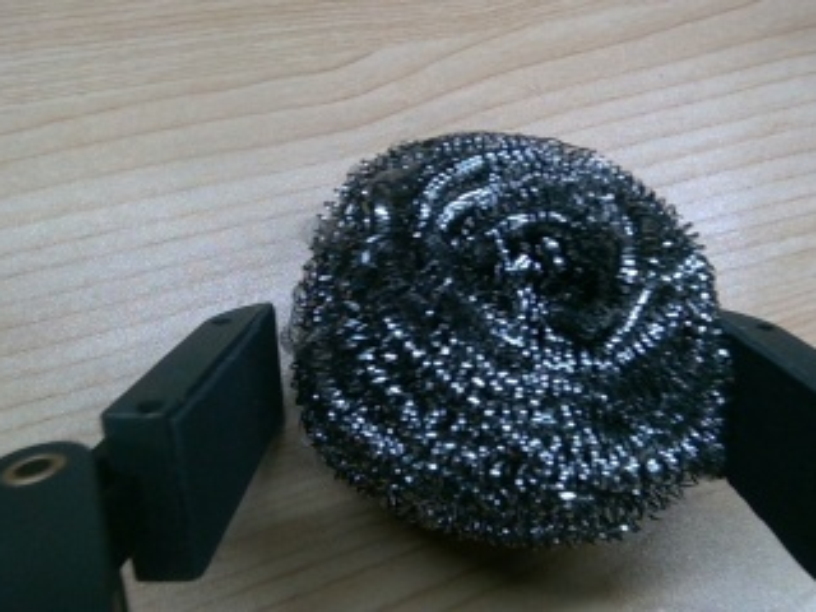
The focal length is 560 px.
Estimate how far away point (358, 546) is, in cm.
9.9
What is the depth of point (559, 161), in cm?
8.0
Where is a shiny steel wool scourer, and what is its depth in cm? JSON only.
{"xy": [511, 368], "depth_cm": 6.8}
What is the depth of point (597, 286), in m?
0.072
